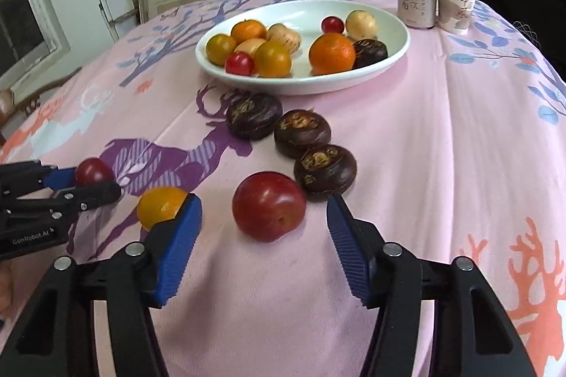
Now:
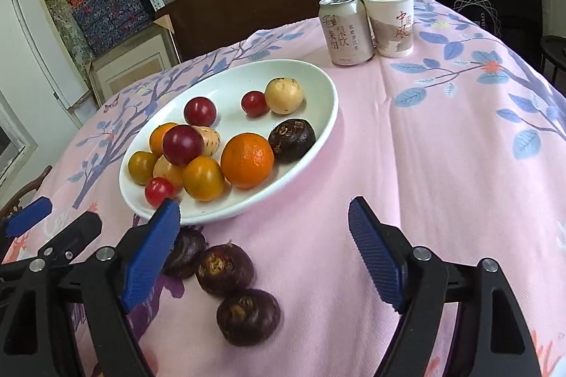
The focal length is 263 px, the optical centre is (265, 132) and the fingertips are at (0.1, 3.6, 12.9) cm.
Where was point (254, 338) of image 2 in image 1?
[331, 187]
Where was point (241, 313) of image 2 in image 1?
[325, 159]
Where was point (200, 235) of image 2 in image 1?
[278, 103]
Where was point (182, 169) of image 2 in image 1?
[265, 52]
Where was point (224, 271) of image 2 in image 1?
[308, 127]
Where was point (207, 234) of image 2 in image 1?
[285, 103]
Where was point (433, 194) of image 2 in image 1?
[477, 119]
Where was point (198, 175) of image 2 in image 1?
[280, 60]
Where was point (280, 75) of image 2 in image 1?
[362, 9]
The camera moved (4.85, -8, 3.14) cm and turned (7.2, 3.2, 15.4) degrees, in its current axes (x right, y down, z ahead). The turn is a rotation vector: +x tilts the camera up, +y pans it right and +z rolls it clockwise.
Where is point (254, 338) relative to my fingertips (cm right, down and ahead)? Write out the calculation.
Match in image 1: (331, 187)
Lens distortion: too large to triangulate
Estimated depth ≈ 11.8 cm
Right of the camera ≈ -0.6 cm
Down from the camera ≈ 12.0 cm
From the fingertips = (right, down, depth) - fingertips = (-0.6, 12.0, 11.8) - (0.1, 3.6, 12.9) = (-0.7, 8.4, -1.1) cm
Would closing now pinch that exact spot? no
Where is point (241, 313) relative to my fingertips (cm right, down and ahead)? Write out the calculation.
Match in image 1: (325, 159)
Lens distortion: too large to triangulate
Estimated depth ≈ 12.8 cm
Right of the camera ≈ -1.4 cm
Down from the camera ≈ 10.7 cm
From the fingertips = (right, down, depth) - fingertips = (-1.4, 10.7, 12.8) - (0.1, 3.6, 12.9) = (-1.5, 7.1, -0.1) cm
Would closing now pinch that exact spot? no
